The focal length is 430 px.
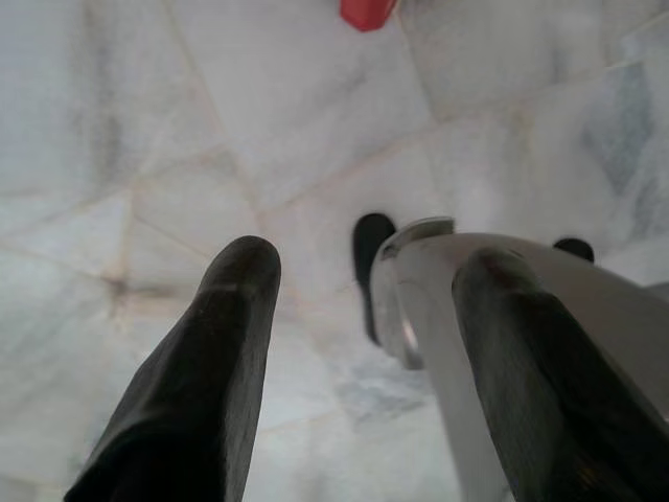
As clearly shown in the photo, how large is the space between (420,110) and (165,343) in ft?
1.989

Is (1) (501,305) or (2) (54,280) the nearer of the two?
(1) (501,305)

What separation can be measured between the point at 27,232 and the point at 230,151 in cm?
31.3

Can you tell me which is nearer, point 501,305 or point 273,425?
point 501,305

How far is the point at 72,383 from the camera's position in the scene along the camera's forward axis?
0.633 m

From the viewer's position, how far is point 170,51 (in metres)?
0.582

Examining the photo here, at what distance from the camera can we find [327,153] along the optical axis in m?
0.608

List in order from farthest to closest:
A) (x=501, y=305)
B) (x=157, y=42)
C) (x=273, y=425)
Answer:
(x=273, y=425), (x=157, y=42), (x=501, y=305)

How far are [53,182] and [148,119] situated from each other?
0.162 meters

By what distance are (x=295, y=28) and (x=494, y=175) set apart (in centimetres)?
35.5

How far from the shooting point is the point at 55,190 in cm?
59.6

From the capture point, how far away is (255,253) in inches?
3.75

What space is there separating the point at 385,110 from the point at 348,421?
47.3 cm

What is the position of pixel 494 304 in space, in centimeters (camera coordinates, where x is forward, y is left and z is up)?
(8.1, -3.0, -1.0)

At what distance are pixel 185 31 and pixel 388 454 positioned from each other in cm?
69.4

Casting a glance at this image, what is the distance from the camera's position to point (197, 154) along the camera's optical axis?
599 millimetres

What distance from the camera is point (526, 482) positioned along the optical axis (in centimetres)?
6.8

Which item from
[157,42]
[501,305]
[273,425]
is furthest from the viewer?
[273,425]

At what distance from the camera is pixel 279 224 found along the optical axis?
2.017ft

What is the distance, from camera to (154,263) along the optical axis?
0.616m

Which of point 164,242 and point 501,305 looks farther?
point 164,242

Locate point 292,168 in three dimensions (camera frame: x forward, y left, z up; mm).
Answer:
(607, 65, 118)

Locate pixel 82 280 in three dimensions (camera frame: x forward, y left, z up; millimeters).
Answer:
(615, 372, -42)
